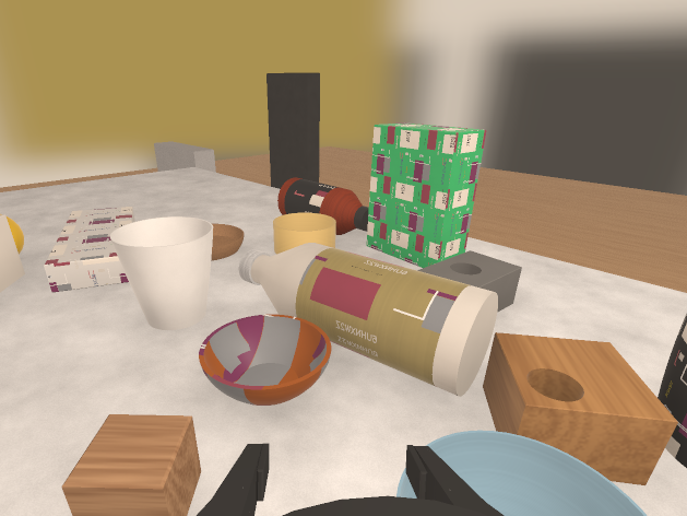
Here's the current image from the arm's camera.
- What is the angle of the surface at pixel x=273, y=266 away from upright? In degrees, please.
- approximately 38°
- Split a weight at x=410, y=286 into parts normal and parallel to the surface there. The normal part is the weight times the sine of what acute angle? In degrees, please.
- approximately 68°
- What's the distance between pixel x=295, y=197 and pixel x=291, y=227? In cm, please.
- approximately 6.1 centimeters
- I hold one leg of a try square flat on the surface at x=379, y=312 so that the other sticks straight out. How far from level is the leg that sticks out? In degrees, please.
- approximately 30°
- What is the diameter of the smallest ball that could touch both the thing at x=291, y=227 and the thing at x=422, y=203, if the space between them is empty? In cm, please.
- approximately 4.1 centimeters
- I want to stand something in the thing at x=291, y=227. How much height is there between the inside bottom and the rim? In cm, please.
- approximately 3.2 centimeters
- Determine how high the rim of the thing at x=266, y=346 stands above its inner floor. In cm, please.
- approximately 2.7 centimeters
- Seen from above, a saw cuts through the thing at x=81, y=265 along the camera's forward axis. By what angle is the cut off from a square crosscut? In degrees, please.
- approximately 65°
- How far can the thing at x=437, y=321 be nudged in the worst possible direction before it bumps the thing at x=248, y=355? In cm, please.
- approximately 0.8 centimeters
